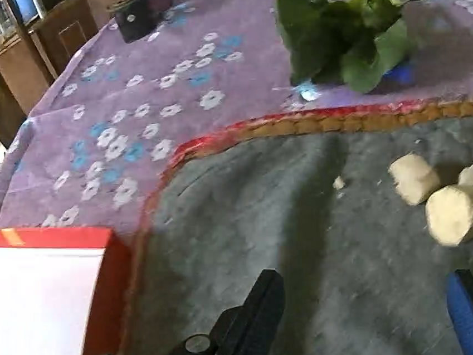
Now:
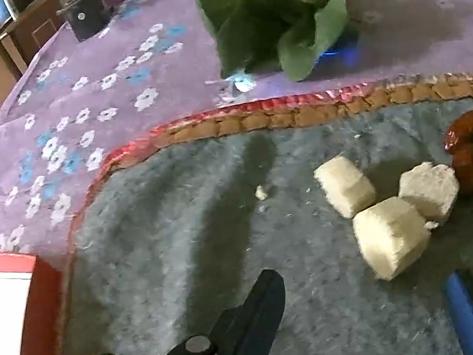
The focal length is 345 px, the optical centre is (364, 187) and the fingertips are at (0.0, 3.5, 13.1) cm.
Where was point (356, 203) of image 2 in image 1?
[425, 191]
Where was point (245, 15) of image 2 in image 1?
[319, 33]
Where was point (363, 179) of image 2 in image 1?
[432, 171]
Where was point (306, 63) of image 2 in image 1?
[369, 79]
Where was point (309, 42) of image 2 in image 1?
[369, 61]
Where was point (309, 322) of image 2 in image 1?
[386, 286]
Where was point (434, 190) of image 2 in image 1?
out of view
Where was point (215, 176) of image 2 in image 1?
[297, 167]
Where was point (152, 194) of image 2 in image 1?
[235, 179]
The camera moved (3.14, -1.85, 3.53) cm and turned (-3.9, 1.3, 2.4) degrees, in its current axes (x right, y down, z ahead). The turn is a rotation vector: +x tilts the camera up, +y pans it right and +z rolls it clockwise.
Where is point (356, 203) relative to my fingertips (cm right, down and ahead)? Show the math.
In image 1: (425, 191)
Lens distortion: small
With the camera's turn undone = (425, 191) rotated by (3.9, -1.3, -2.4) degrees = (417, 165)
Parallax in x = 417 − 356 = 61 px
Pixels from centre = 417 − 364 = 53 px
Depth = (focal length × move right − pixels from centre × move ahead) / parallax = (345 × 3.14 − 53 × 3.53) / 61 = (1083.3 − 187.09) / 61 = 896.21 / 61 = 14.7 cm
Right of the camera = (x − centre x) × depth / focal length = (356 − 364) × 14.7 / 345 = -0.3 cm
Down from the camera = (y − centre y) × depth / focal length = (203 − 187) × 14.7 / 345 = 0.7 cm
Offset = (right, down, depth) − fingertips = (-0.3, 0.7, 14.7) − (0.0, 3.5, 13.1) = (-0.3, -2.8, 1.6) cm
Between the fingers? no
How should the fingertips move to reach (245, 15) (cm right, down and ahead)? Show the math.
In image 1: (319, 33)
Lens distortion: too large to triangulate
Depth ≈ 19.3 cm
Right of the camera ≈ -7.7 cm
Down from the camera ≈ -11.0 cm
Offset = (right, down, depth) − fingertips = (-7.7, -11.0, 19.3) − (0.0, 3.5, 13.1) = (-7.7, -14.5, 6.2) cm
Between the fingers? no
